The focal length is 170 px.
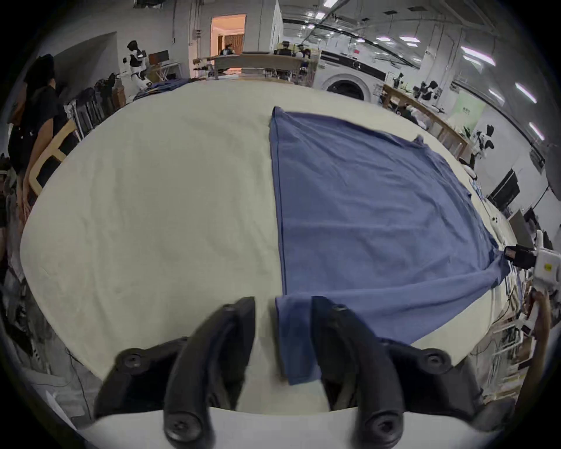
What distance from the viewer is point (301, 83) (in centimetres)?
114.7

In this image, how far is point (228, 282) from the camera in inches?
5.16

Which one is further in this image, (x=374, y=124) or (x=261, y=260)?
(x=374, y=124)

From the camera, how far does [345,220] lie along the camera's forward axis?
179 mm

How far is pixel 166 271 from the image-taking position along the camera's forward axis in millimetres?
125

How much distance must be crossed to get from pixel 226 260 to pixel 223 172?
0.386 ft

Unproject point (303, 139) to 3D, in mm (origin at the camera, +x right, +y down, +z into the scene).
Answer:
(38, -143, 255)

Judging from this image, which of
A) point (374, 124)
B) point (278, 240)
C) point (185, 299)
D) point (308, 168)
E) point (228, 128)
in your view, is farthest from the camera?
point (374, 124)

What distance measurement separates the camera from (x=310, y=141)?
0.850ft

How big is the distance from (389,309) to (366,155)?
0.833 ft

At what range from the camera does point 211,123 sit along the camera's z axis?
0.280 m

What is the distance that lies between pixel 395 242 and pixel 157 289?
26.4cm

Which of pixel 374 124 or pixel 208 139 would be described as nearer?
pixel 208 139

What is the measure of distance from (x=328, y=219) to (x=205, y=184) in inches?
5.91

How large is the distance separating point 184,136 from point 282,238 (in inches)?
10.30

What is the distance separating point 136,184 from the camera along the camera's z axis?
0.569ft

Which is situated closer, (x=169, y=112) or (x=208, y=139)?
(x=208, y=139)

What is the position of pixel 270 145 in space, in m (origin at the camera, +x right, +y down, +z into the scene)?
(-0.016, -0.124, 0.242)

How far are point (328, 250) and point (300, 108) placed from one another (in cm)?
42.7

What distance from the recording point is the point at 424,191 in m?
0.240

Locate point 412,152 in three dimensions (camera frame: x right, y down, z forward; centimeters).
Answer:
(36.1, -19.9, 33.4)

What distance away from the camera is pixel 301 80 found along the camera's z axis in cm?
112.5

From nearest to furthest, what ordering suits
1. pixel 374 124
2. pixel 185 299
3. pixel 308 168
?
pixel 185 299, pixel 308 168, pixel 374 124
